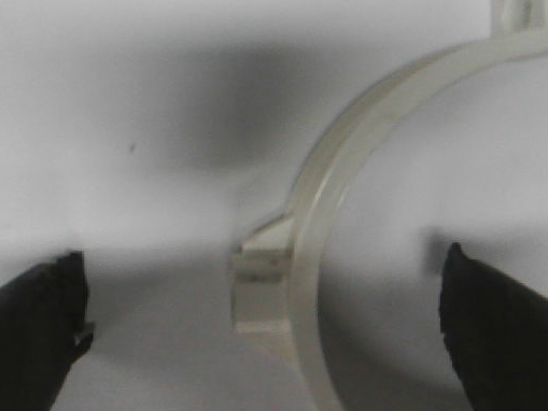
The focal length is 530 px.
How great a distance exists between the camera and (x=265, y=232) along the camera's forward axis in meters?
0.120

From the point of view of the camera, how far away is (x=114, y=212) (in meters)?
0.123

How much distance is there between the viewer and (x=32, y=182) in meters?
0.119

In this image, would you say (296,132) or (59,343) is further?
(296,132)

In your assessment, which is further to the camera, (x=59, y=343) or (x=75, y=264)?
(x=75, y=264)

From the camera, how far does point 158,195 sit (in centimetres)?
12.4

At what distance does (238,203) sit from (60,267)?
43 millimetres

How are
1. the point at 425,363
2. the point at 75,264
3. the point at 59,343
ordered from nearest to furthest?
the point at 59,343 < the point at 75,264 < the point at 425,363

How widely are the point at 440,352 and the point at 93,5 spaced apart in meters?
0.121

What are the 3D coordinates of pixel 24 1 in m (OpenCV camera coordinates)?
(-0.055, -0.045, 0.113)

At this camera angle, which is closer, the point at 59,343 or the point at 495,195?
the point at 59,343

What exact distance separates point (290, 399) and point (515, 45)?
3.89 inches

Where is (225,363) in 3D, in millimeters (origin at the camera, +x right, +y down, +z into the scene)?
(-12, 39, 134)

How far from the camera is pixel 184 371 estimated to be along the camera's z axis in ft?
0.434

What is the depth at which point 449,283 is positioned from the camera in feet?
0.361

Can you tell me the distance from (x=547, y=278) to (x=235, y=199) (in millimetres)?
86

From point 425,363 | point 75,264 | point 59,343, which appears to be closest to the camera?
point 59,343

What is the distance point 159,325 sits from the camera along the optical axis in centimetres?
12.9

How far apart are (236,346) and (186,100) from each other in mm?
62

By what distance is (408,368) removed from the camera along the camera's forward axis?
13.9 cm

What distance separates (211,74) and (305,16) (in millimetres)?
26

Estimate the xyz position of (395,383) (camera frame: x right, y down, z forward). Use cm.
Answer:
(3.1, 4.5, 13.8)

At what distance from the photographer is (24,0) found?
11.3cm
